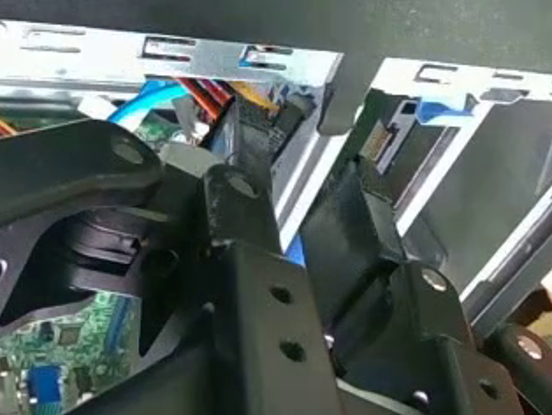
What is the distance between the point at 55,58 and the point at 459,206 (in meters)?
0.214

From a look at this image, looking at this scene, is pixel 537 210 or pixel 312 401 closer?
pixel 312 401

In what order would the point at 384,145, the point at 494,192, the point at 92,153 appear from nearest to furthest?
the point at 92,153, the point at 384,145, the point at 494,192

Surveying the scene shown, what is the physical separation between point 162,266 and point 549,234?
0.170 metres

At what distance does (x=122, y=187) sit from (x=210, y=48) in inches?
1.77

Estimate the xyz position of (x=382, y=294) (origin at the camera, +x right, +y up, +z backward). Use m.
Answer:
(0.019, -0.016, -0.128)

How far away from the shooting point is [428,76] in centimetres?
17.1

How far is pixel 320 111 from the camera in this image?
0.168 m

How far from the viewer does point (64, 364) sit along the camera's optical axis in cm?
49.3

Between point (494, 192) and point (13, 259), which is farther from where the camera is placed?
point (494, 192)

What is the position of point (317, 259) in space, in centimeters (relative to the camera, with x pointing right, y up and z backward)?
(0.9, -1.1, -15.0)

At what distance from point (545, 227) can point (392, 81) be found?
0.360 ft

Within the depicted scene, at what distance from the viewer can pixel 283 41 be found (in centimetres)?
14.1

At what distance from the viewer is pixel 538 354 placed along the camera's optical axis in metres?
0.124

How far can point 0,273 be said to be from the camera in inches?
3.80

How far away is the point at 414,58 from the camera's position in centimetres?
15.8

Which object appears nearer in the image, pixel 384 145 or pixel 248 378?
pixel 248 378

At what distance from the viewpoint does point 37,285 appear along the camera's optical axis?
11.3 cm

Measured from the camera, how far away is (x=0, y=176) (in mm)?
93

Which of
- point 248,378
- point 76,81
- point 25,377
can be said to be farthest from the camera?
point 25,377

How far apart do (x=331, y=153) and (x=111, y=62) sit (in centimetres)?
9.3

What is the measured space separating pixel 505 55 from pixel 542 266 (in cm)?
11.8

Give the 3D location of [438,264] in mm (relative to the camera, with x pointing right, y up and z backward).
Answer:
(73, -26, -317)
